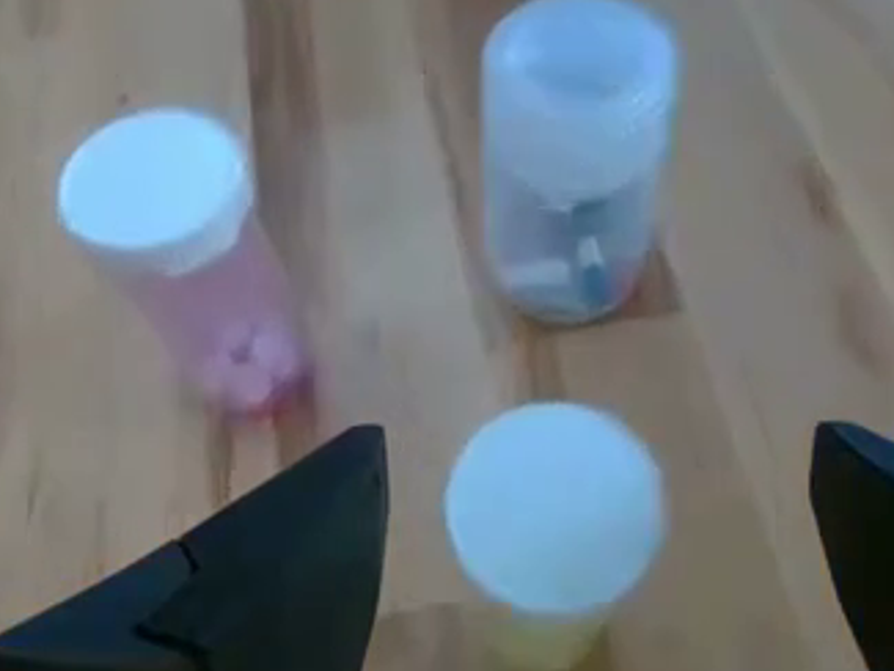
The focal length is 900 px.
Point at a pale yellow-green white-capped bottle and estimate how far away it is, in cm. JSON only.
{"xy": [551, 532], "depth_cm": 13.3}
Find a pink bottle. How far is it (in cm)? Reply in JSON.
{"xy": [180, 248], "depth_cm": 12.5}
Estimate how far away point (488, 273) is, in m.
0.193
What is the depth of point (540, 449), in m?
0.139
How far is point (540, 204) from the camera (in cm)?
15.6
